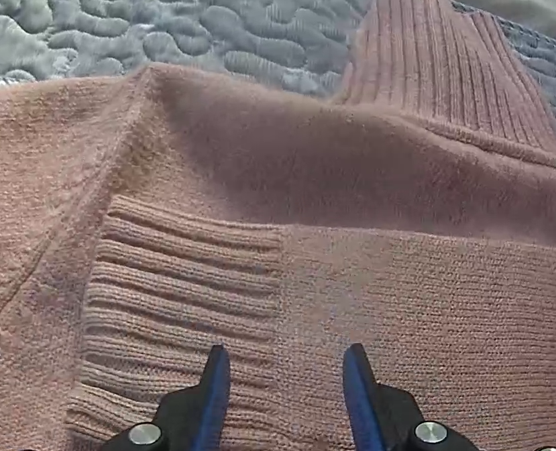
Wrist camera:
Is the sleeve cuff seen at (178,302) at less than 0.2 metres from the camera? Yes.
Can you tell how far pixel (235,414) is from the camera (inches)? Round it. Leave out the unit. 5
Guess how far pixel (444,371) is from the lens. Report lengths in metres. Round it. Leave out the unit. 0.15
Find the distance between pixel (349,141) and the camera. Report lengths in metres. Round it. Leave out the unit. 0.17
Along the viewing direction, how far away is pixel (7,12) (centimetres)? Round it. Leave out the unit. 18
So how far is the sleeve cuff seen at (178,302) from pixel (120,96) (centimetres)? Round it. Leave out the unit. 10
